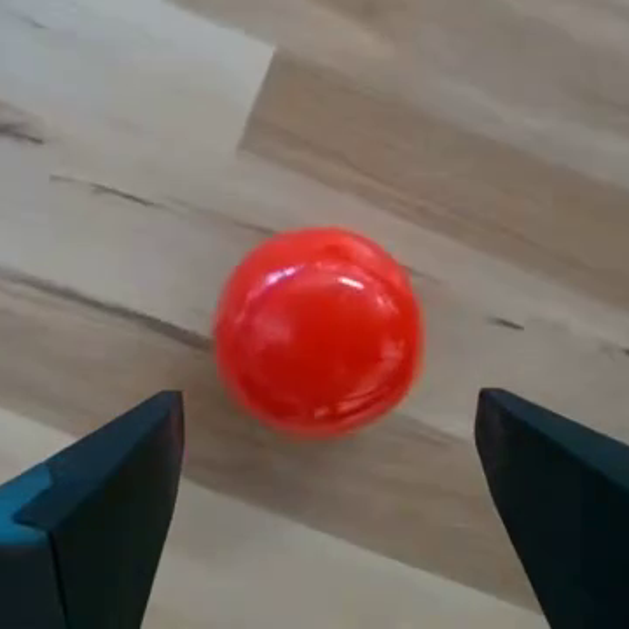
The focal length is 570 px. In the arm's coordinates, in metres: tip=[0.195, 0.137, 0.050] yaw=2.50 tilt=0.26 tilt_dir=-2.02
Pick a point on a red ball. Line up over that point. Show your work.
Red ball: pixel (317, 322)
Spot straight below the gripper: (330, 379)
Gap right in the image ≈ -0.003 m
Gap up in the image ≈ 0.014 m
Image right, in the arm's axes = (cos(yaw), sin(yaw)) = (cos(2.50), sin(2.50)) = (-0.801, 0.598)
Image up, in the arm's axes = (-sin(yaw), cos(yaw)) = (-0.598, -0.801)
Move = gap right × image right + gap up × image up = -0.003 × (-0.801, 0.598) + 0.014 × (-0.598, -0.801) = (-0.006, -0.013) m
New position = tip + move = (0.195, 0.137) + (-0.006, -0.013) = (0.189, 0.124) m
Length of the move = √((-0.006)² + (-0.013)²) = 0.014 m
Lined up before moving (within 0.02 m)? 0.014 < 0.02, so yes
